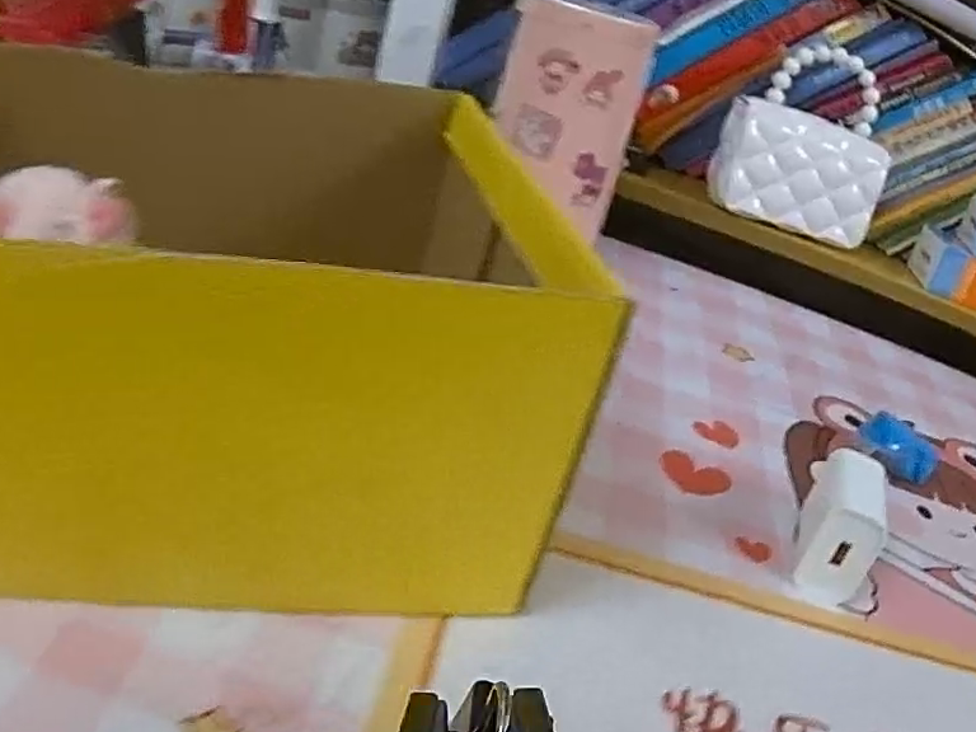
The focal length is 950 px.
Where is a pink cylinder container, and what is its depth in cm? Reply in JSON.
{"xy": [572, 111], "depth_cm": 51.1}
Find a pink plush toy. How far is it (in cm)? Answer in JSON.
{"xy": [51, 212], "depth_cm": 24.9}
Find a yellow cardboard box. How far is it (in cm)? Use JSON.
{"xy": [178, 422], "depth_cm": 23.4}
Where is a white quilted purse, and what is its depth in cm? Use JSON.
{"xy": [801, 181], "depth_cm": 62.8}
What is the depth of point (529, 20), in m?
0.50
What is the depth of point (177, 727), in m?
0.24
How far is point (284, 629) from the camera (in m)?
0.28
